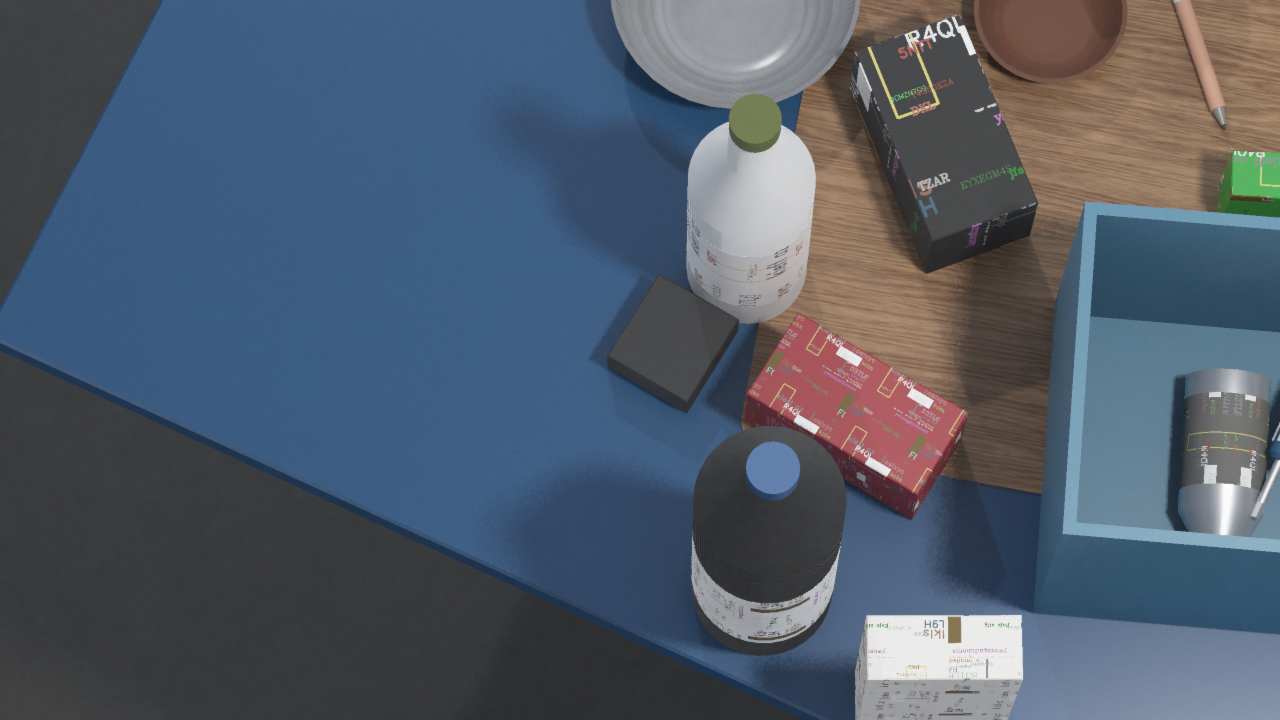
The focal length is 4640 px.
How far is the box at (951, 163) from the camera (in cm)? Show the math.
Real span ≈ 14.7 cm
Edge pixels: (899, 35), (987, 251)
Span in the image = √((987 − 899)² + (251 − 35)²) = 233 px
Distance = focal length × real span ÷ span in the image = 4640 × 14.7 ÷ 233 = 292.7 cm
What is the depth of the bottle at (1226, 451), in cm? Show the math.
Real span ≈ 5.2 cm
Edge pixels: (1181, 449), (1266, 454)
Span in the image = √((1266 − 1181)² + (454 − 449)²) = 85 px
Distance = focal length × real span ÷ span in the image = 4640 × 5.2 ÷ 85 = 283.9 cm
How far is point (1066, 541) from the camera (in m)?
2.68
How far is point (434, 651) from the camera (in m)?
3.60
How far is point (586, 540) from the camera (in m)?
2.89
